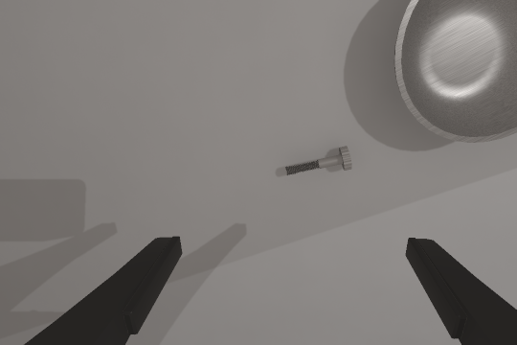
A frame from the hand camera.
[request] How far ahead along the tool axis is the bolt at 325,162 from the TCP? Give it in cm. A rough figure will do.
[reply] 9 cm.
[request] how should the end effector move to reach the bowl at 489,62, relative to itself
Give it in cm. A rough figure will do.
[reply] Right 11 cm, up 5 cm, forward 10 cm.
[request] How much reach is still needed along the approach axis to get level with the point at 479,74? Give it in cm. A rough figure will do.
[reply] 10 cm.
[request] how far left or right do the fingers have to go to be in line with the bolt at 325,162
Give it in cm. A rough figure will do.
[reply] Right 2 cm.
